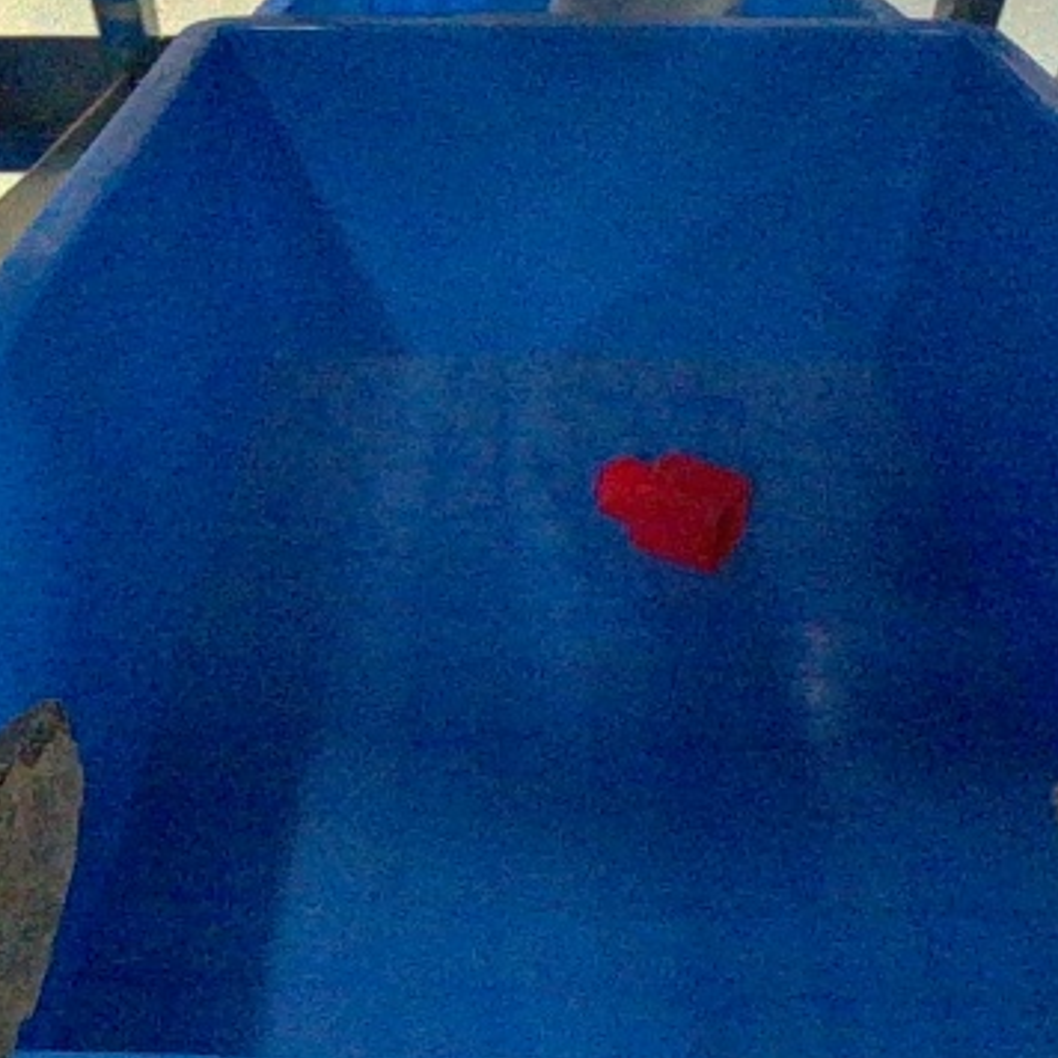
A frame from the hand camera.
Prompt: Could you tell me how long the red block located at (676, 506) is in the real world?
Response: 65 millimeters.

Prompt: Could a parallel gripper set to 20 millimeters close around the red block located at (676, 506)?
Response: No.

